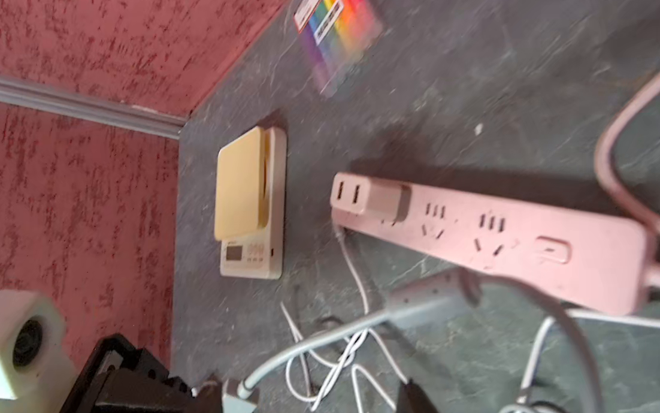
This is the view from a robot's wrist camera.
The distance between the lens and the pink USB adapter at pixel (371, 195) is 281 millimeters.
Depth-wise, of the spot at pixel (167, 291) and the beige electronic scale at pixel (250, 201), the nearer is the beige electronic scale at pixel (250, 201).
Comparing how far the spot at pixel (167, 195) and the spot at pixel (633, 72) are from the camera, the nearer is the spot at pixel (633, 72).
The camera sees the spot at pixel (598, 124) at a depth of 243 millimeters.
The depth of the spot at pixel (56, 352) is 186 millimeters.
The segment joining the beige electronic scale at pixel (250, 201) and the pink USB adapter at pixel (371, 195) has a length of 246 millimeters.
In this image, the depth of the spot at pixel (138, 38) is roughly 624 millimeters.
The scene depth at the spot at pixel (48, 79) is 699 millimeters.
